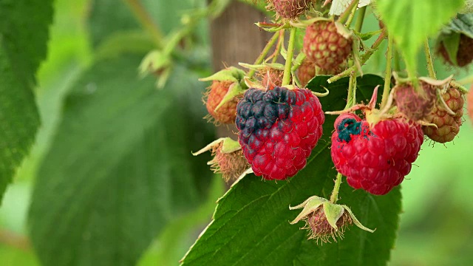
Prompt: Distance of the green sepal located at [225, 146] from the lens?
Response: Around 24.7 cm.

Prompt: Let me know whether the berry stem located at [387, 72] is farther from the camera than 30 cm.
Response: Nope.

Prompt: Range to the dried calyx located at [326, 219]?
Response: Around 23.1 cm.

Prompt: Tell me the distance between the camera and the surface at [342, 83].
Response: Around 24.7 cm.

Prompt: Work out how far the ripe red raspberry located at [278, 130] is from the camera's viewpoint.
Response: Around 23.3 cm.

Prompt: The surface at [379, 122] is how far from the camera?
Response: Around 22.3 cm.

